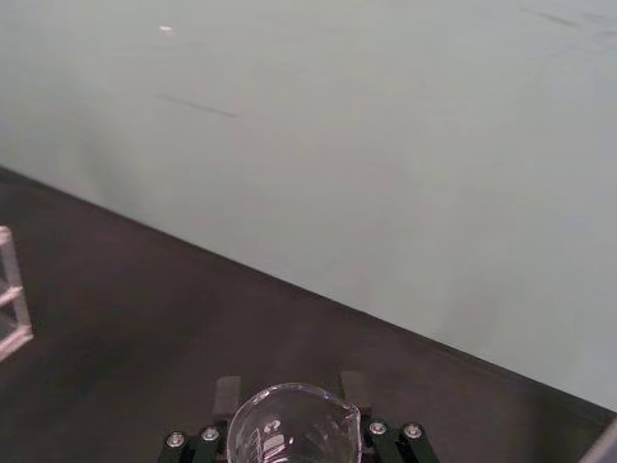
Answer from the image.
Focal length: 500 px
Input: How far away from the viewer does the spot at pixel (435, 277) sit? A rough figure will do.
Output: Depth: 0.64 m.
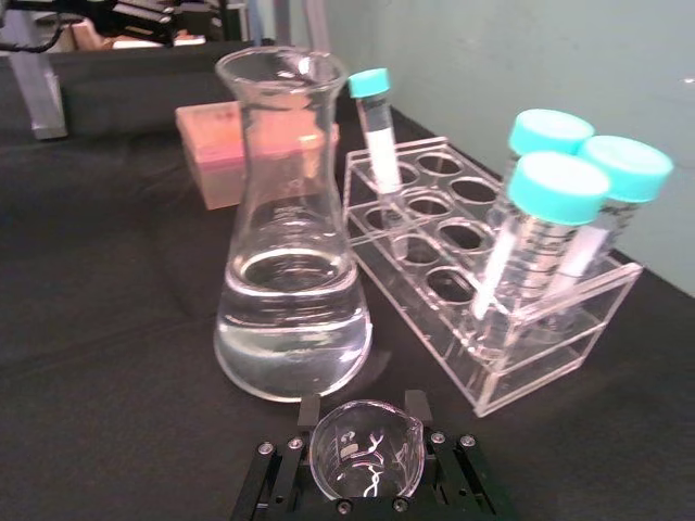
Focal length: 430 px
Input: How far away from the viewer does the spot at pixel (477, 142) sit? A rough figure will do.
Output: Depth: 0.80 m.
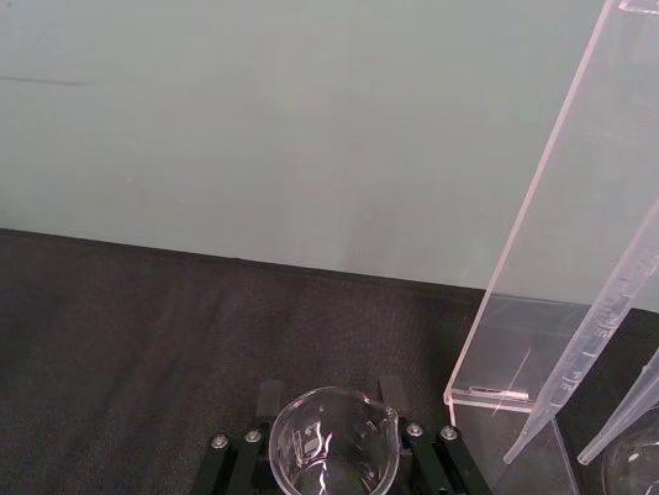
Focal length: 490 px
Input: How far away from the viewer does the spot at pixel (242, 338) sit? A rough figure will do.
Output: Depth: 0.24 m.
